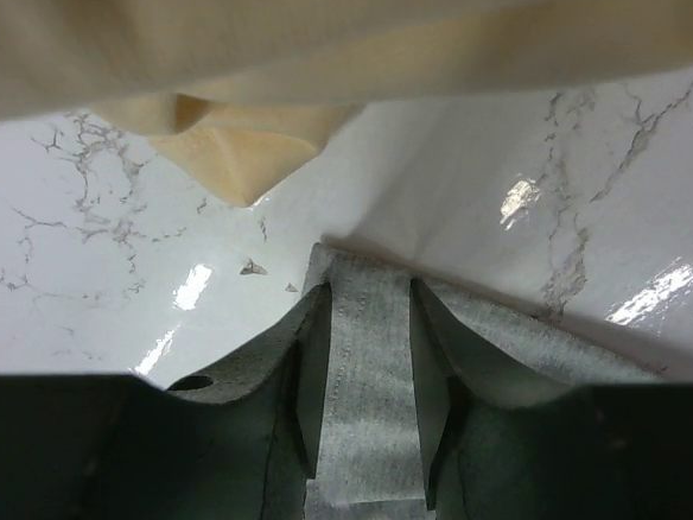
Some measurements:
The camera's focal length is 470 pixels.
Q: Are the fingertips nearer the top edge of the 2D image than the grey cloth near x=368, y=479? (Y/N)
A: Y
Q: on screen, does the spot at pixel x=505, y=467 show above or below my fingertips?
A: below
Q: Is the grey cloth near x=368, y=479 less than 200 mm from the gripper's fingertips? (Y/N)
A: Y
